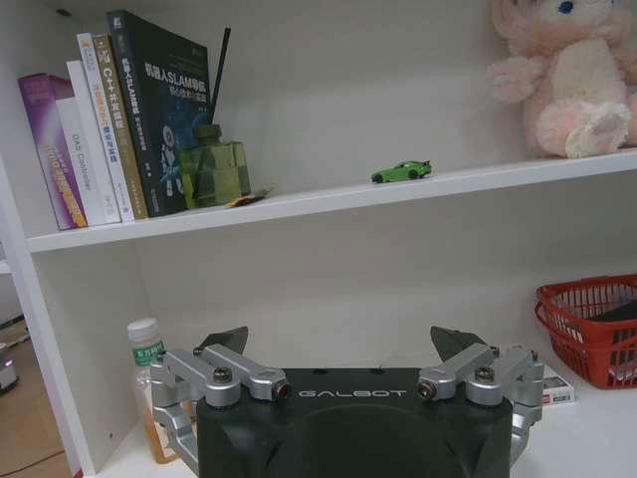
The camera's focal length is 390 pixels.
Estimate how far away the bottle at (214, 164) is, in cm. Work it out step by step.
Physical size ≈ 9.3 cm
Edges: (183, 169), (245, 160)
Apparent size = √((245 - 183)² + (169 - 160)²) = 63 px
Depth = focal length × physical size / apparent size = 390 × 9.3 / 63 = 57.6 cm
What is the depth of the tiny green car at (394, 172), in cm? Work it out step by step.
Physical size ≈ 7.9 cm
Edges: (372, 175), (431, 168)
Apparent size = √((431 - 372)² + (175 - 168)²) = 59 px
Depth = focal length × physical size / apparent size = 390 × 7.9 / 59 = 52.2 cm
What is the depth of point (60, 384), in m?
0.524
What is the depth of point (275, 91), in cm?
66.7
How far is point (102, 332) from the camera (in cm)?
61.0
